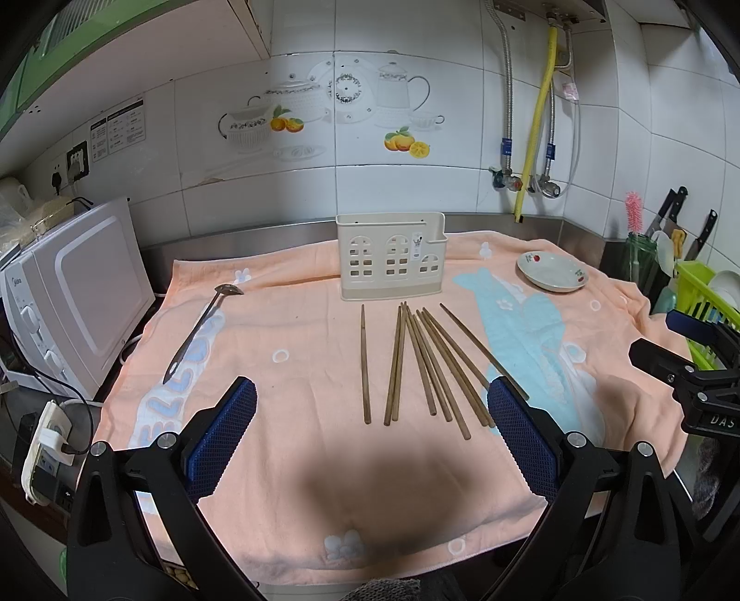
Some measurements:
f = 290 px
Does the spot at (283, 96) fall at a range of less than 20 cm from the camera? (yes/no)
No
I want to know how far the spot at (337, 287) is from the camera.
55.4 cm
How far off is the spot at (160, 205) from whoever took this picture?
46.5 cm
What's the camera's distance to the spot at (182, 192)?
46.9 cm
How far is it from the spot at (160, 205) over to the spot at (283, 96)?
34.3 cm
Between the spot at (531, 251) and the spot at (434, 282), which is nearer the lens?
The spot at (434, 282)
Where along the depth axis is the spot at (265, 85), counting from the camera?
40.2 cm
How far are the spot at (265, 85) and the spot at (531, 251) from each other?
72.2 cm
